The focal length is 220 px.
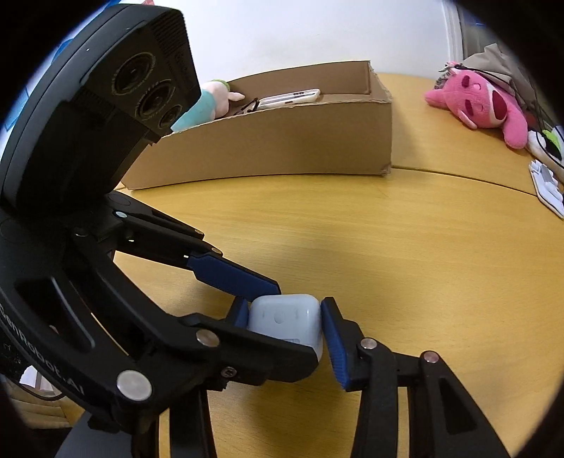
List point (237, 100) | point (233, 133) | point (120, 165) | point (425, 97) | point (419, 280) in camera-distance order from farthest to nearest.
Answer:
1. point (237, 100)
2. point (425, 97)
3. point (233, 133)
4. point (419, 280)
5. point (120, 165)

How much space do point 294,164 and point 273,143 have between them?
3.1 cm

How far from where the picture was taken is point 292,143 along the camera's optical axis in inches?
7.34

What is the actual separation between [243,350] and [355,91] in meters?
0.515

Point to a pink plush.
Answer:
(483, 102)

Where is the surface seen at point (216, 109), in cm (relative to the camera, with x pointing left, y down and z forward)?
(14.6, -29.6, 39.5)

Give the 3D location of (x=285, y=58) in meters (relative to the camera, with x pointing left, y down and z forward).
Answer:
(-0.008, -0.791, 0.671)

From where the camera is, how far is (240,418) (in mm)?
95

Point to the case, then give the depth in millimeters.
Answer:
[285, 317], 106 millimeters

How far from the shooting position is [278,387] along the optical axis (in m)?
0.105

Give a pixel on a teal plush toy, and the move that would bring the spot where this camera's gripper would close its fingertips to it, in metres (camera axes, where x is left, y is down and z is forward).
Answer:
(200, 105), offset (0.165, -0.311, 0.213)

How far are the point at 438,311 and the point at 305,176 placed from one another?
17.6 centimetres

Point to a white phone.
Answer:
(289,98)

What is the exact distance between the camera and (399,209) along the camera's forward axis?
16.4 centimetres

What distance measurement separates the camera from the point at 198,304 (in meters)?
0.152

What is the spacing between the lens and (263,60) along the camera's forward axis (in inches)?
27.40

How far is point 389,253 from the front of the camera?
14.2 centimetres

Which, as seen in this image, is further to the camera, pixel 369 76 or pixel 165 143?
pixel 369 76

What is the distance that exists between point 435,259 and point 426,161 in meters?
0.138

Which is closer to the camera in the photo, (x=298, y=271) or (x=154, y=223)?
(x=154, y=223)

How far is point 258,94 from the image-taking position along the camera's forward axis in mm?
438
